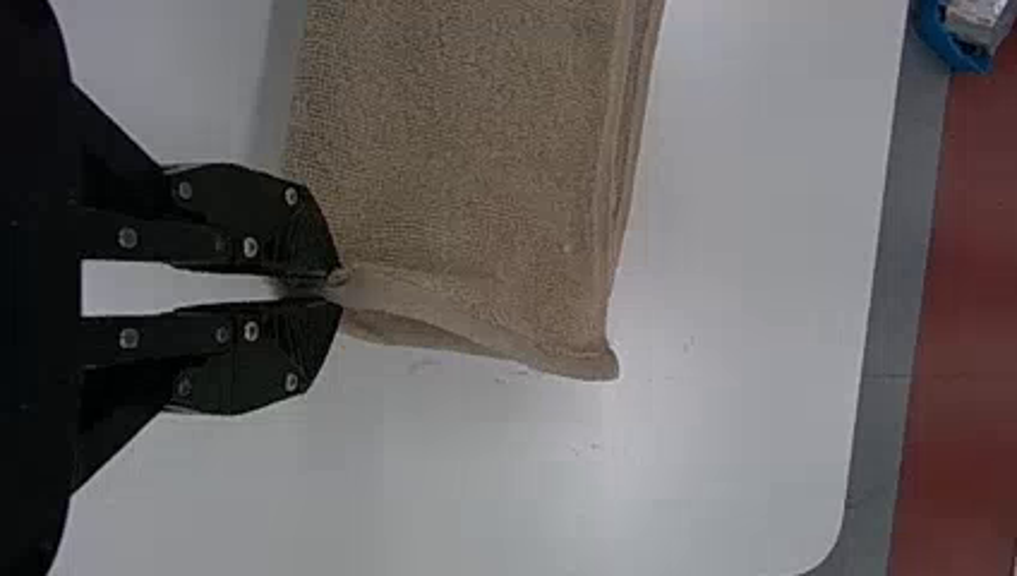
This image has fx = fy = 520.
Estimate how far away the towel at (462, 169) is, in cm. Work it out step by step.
True size ~ 16.4 cm
Opposite edges: (285, 148), (633, 191)
Size in pixels = sqrt((633 - 285)**2 + (191 - 148)**2) = 351 px
Depth = focal length * true size / size in pixels = 520 * 16.4 / 351 = 24.3 cm
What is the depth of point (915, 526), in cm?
177.3
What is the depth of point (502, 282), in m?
0.238
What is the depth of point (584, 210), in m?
0.255
